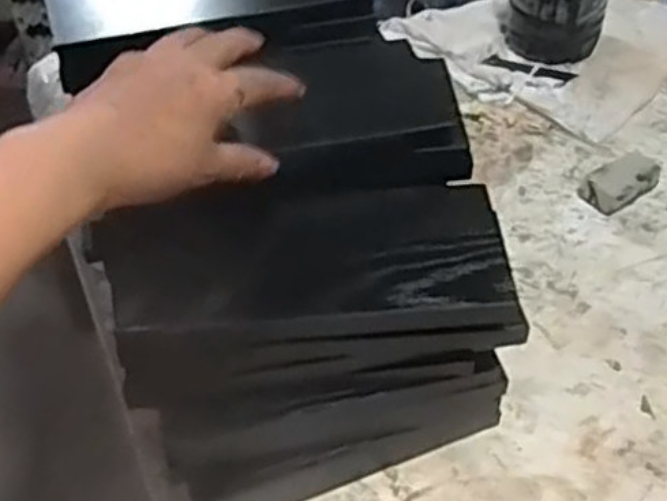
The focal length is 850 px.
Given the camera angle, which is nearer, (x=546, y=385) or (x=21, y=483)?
(x=546, y=385)

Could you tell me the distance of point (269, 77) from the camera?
18.28 inches

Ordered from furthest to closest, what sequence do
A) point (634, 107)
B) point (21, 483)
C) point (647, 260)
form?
point (21, 483) → point (634, 107) → point (647, 260)

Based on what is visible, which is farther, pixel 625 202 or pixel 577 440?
pixel 625 202

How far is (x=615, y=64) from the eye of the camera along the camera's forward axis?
0.880 m

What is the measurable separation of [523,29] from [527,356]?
0.423 m

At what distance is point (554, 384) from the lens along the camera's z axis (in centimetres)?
62.0

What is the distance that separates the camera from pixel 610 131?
827 mm

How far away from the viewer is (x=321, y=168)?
1.701ft

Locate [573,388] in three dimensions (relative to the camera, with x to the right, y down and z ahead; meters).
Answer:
(0.177, 0.101, 0.619)

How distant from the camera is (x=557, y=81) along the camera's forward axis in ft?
2.879

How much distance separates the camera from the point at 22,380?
5.424 ft

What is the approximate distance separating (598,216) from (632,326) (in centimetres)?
12.7

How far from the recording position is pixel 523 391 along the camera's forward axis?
2.028ft

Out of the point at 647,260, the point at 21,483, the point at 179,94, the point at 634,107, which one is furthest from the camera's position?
the point at 21,483

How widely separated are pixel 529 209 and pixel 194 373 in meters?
0.392

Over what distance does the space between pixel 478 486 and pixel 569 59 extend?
0.514m

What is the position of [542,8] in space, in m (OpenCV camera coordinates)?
(0.218, -0.252, 0.868)

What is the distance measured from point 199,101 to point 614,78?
58.3 cm

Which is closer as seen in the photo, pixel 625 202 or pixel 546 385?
pixel 546 385

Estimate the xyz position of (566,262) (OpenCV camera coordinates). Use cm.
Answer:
(19.8, 1.0, 71.1)

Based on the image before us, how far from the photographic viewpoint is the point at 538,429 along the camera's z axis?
0.599 metres

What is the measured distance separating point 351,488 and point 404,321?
0.160 m
